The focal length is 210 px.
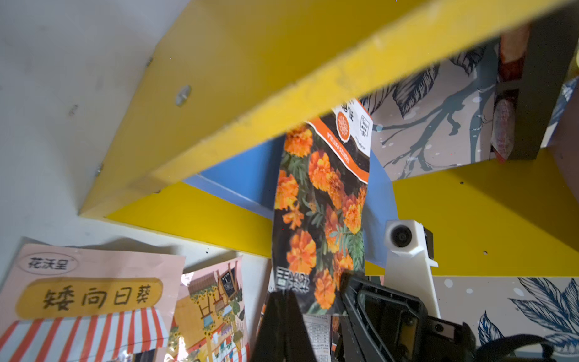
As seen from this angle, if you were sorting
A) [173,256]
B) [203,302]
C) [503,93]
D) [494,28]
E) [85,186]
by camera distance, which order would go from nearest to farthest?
[494,28], [85,186], [173,256], [203,302], [503,93]

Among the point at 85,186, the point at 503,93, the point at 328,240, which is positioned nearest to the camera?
the point at 328,240

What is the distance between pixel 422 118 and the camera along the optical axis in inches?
22.55

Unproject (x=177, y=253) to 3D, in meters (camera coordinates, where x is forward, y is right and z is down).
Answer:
(0.213, -0.115, 0.069)

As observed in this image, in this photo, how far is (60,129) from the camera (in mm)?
160

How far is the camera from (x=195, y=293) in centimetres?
21.6

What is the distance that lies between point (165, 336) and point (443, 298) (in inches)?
32.94

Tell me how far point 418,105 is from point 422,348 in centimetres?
51.9

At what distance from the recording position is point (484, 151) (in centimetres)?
66.1

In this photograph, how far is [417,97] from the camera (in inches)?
20.43

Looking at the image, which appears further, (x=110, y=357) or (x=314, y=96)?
(x=110, y=357)

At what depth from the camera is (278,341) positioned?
0.068 metres

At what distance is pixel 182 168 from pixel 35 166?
151 millimetres

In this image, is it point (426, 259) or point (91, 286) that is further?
point (426, 259)

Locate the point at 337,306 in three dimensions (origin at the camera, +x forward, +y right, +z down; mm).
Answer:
(145, 32, 80)

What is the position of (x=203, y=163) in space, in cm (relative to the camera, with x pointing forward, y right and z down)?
(8.1, -3.3, -0.6)

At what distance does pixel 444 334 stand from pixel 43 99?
1.161ft

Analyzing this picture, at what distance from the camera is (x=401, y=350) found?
0.537ft

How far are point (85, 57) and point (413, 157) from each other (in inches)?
31.12

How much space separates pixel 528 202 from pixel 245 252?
483mm

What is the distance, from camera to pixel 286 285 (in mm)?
113

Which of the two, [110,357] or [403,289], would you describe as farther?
[403,289]

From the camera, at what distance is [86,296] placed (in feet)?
0.489
